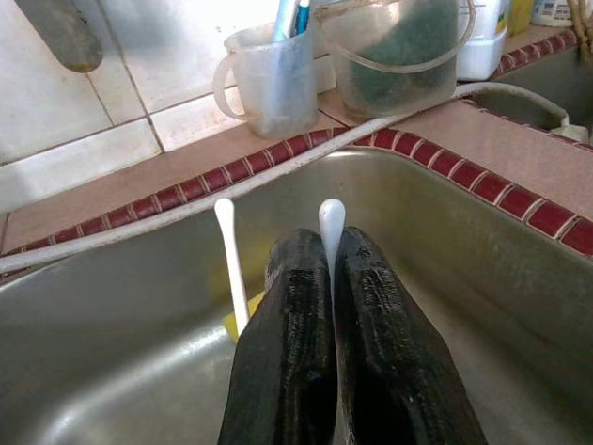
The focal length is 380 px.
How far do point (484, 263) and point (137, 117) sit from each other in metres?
0.301

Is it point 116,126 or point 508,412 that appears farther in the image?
point 116,126

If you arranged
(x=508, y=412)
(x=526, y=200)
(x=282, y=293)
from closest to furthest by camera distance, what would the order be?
(x=282, y=293)
(x=526, y=200)
(x=508, y=412)

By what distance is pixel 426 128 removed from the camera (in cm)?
30.9

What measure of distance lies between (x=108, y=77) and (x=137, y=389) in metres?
0.267

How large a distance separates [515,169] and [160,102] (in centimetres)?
28.5

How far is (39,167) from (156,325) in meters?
0.164

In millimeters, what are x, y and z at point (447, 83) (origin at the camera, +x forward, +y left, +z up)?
(324, -131, 120)

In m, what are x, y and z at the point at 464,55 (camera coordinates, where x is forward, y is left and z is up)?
(0.347, -0.156, 0.155)

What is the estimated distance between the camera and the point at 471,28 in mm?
306

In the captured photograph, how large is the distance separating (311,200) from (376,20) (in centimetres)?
15.0

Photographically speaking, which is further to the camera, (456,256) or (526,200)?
(456,256)

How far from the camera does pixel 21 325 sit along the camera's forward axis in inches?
10.80

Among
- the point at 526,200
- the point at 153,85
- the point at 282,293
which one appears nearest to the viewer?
the point at 282,293

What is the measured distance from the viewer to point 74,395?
0.317 meters

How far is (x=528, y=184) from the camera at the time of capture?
237mm

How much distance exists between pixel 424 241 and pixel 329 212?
0.786 feet

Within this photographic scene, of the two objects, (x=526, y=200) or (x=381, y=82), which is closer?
(x=526, y=200)

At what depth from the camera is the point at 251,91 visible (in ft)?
1.012

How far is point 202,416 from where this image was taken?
12.72 inches

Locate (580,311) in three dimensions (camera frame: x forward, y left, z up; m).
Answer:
(0.213, -0.161, -0.051)

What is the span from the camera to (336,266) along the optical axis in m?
0.086

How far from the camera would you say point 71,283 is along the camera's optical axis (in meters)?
0.278
